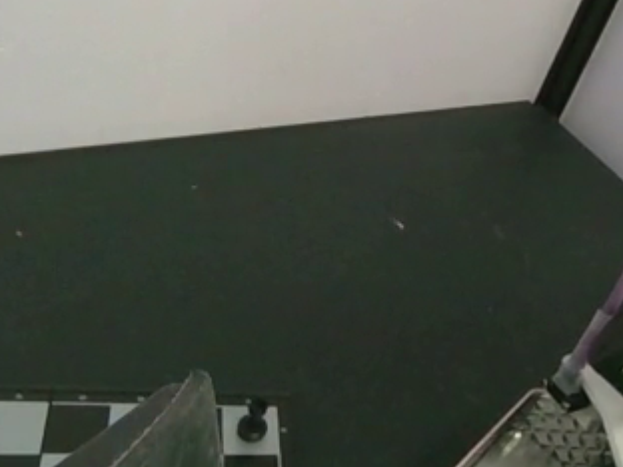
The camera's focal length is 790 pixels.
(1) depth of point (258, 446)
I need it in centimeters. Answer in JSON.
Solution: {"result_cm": 47.8}
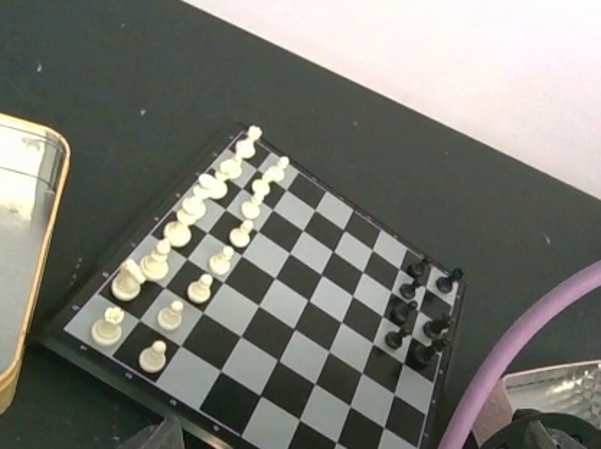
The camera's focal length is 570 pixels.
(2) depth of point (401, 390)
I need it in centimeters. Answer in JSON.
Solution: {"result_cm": 44.0}
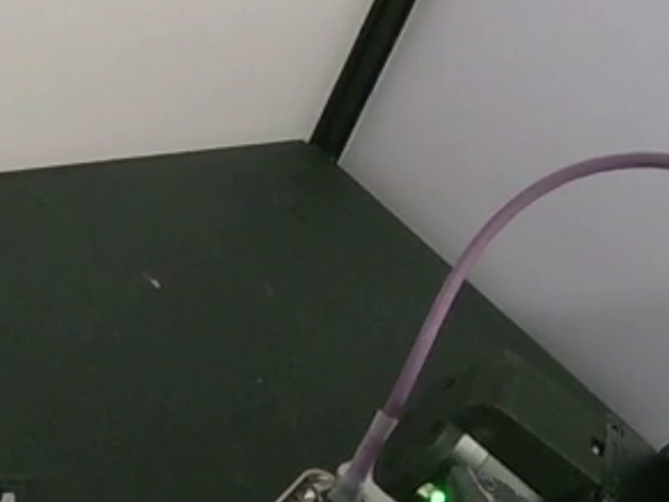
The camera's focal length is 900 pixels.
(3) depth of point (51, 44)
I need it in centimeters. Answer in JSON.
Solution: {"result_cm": 67.9}
